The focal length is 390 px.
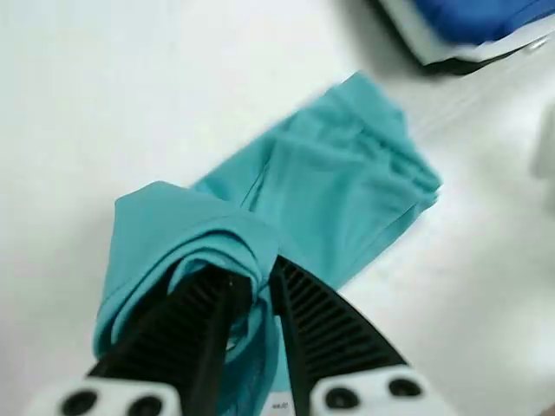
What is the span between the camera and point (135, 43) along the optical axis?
0.298 meters

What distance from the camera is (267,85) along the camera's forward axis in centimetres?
29.0

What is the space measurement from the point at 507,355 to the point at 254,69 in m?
0.267

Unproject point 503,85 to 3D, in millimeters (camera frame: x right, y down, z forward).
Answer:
(161, -87, 279)

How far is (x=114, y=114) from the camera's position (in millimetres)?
295

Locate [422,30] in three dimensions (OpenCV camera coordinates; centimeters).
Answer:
(9.1, -11.1, 24.7)

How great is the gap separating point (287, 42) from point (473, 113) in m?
0.143

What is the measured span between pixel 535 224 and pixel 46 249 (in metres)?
0.348

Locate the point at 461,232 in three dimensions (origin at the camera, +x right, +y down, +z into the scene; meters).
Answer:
(0.128, 0.017, 0.273)

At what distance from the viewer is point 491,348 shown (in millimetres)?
265

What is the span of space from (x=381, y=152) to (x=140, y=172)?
0.573 ft

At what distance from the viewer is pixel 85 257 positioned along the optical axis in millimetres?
287

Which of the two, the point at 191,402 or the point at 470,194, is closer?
the point at 191,402

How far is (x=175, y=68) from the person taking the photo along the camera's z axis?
0.968 feet

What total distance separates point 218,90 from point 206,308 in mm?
221

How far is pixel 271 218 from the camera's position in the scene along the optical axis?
258 mm

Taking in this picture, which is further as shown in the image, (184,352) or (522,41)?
(522,41)

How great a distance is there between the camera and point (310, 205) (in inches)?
10.28

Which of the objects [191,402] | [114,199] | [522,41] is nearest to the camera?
[191,402]

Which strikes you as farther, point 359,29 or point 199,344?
point 359,29

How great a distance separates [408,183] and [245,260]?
0.174 meters

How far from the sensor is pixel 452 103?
28.0cm

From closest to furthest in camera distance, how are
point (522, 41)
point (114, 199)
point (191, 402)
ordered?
point (191, 402)
point (522, 41)
point (114, 199)
